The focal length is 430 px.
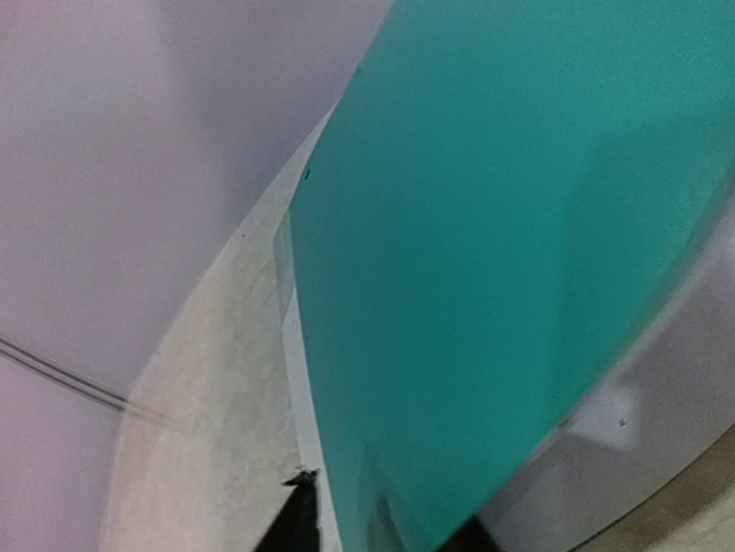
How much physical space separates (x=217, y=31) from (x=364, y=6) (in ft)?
0.654

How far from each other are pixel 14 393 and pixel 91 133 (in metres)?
0.549

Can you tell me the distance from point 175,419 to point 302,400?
28.1 cm

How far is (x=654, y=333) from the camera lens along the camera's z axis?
11.1cm

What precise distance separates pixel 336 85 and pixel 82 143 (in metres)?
0.390

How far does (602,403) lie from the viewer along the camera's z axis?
0.115 meters

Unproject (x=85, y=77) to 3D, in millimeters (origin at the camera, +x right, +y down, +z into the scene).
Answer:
(-400, -281, 466)

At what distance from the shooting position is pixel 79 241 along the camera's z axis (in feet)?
1.958

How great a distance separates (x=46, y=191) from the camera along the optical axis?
53.9 centimetres

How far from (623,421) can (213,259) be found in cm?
65.0

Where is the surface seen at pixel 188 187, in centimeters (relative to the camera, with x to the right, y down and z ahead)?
(-26.8, -13.3, 59.1)

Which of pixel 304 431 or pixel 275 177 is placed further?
pixel 275 177

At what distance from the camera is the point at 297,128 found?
0.574 m

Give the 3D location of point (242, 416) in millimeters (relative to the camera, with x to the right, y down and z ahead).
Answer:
(-96, 108, 304)

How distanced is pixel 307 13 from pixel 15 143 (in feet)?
1.607

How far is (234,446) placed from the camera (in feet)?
0.954

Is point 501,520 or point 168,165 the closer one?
point 501,520

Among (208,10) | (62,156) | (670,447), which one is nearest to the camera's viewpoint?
(670,447)

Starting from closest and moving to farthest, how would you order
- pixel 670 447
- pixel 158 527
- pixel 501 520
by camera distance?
1. pixel 670 447
2. pixel 501 520
3. pixel 158 527

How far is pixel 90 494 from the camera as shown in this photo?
60.0 centimetres

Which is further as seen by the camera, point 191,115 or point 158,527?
point 191,115

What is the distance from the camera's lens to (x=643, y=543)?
83 mm

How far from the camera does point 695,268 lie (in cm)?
10.8
